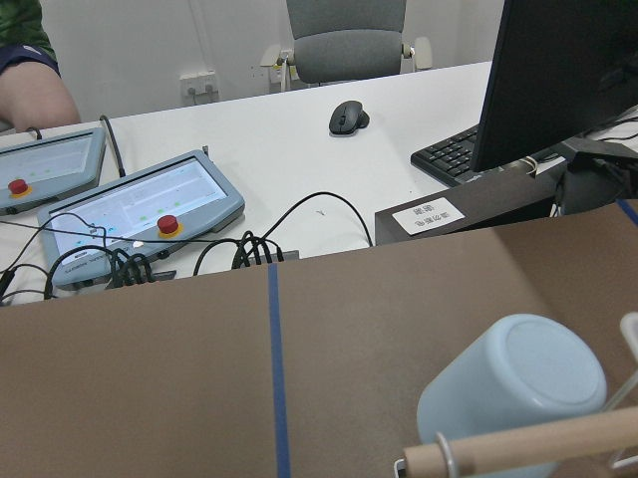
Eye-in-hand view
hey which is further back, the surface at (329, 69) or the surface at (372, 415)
The surface at (329, 69).
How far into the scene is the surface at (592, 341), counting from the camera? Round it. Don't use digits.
Forty centimetres.
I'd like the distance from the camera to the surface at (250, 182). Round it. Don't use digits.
Eighty-two centimetres.
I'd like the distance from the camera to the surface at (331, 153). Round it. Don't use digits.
Eighty-seven centimetres.
